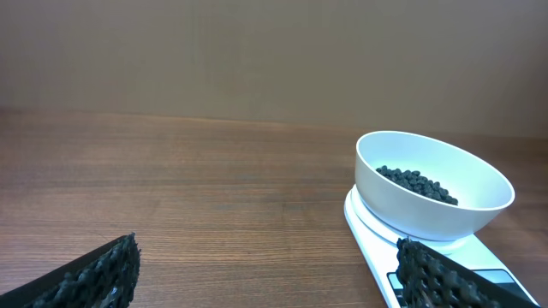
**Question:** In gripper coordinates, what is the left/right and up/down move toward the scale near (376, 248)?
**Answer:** 0.110 m to the right, then 0.151 m down

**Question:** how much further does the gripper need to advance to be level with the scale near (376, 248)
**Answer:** 0.154 m

